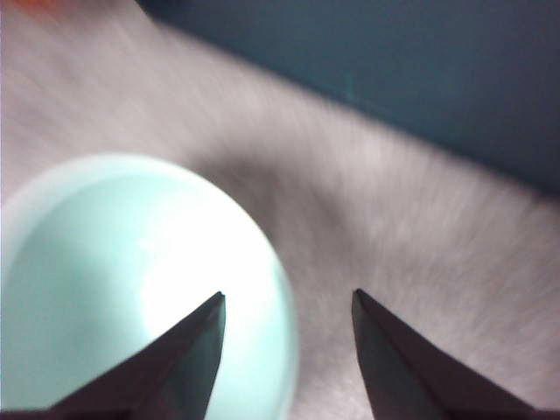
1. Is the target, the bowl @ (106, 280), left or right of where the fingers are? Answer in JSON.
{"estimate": "left"}
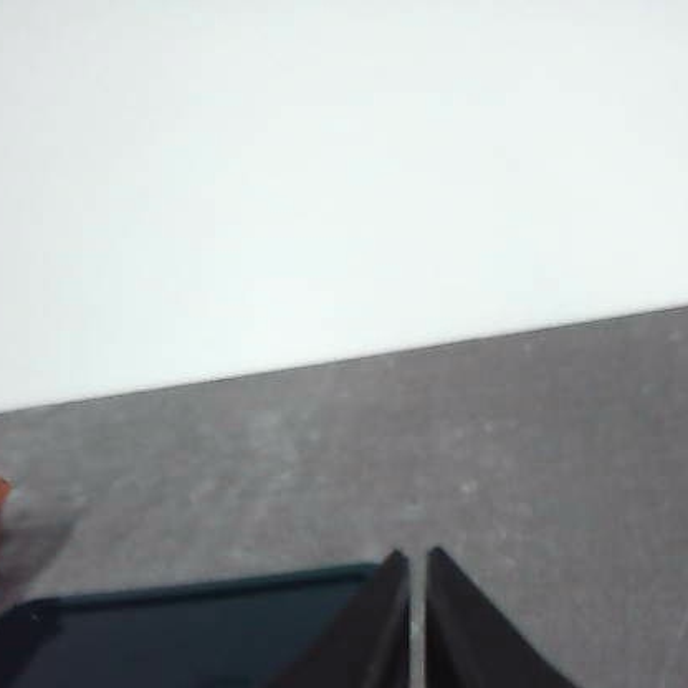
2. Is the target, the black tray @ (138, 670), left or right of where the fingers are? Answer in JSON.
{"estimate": "left"}
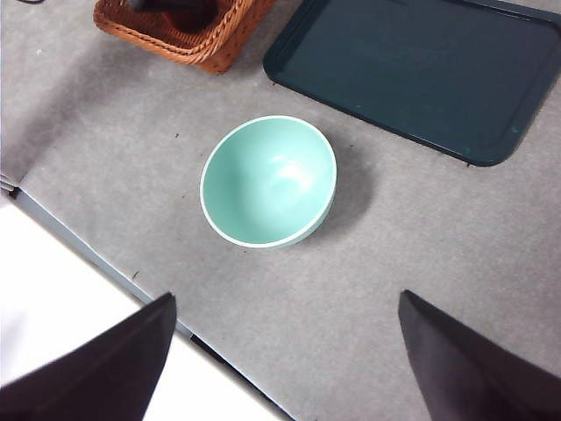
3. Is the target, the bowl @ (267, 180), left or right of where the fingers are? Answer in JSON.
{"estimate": "left"}
